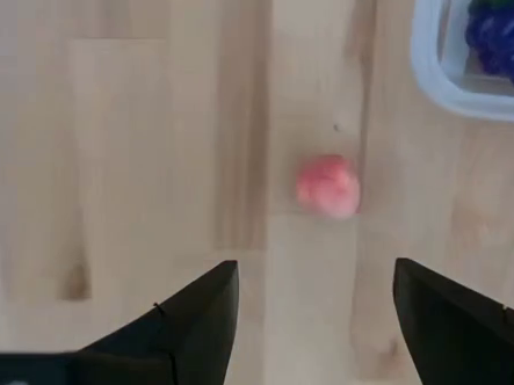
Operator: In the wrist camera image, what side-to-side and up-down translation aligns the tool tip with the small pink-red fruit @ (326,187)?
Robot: right by 0.009 meters, up by 0.009 meters
